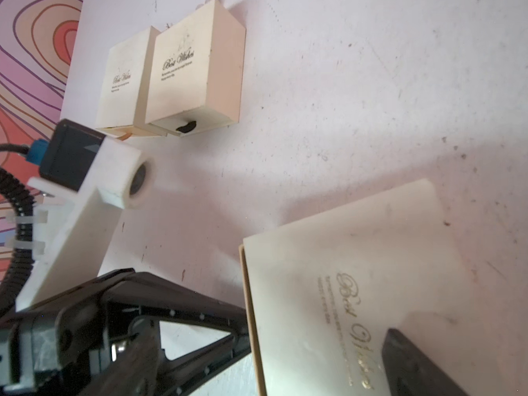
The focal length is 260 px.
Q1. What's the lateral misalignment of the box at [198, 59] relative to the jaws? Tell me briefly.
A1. Around 2.2 in to the left.

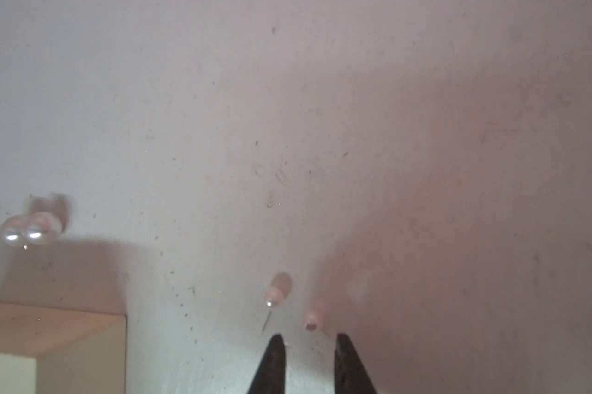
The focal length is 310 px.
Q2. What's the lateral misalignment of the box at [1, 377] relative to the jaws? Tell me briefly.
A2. Around 3.9 in to the left.

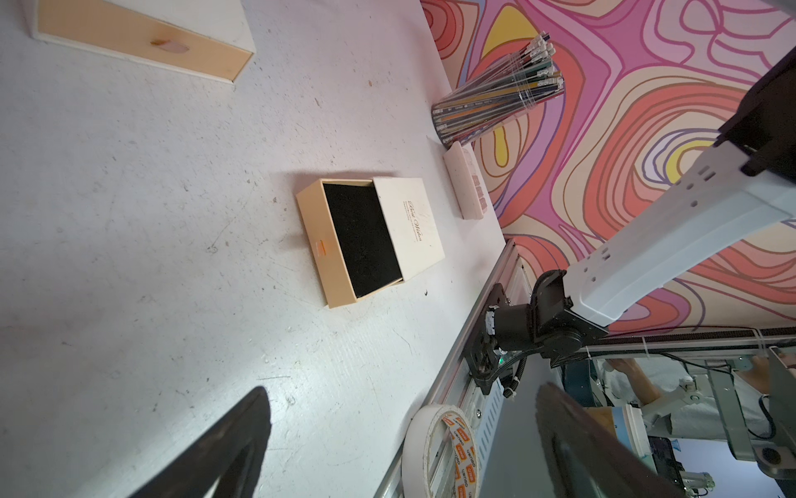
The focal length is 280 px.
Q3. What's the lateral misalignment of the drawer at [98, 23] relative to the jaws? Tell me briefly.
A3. Around 5.7 in to the left.

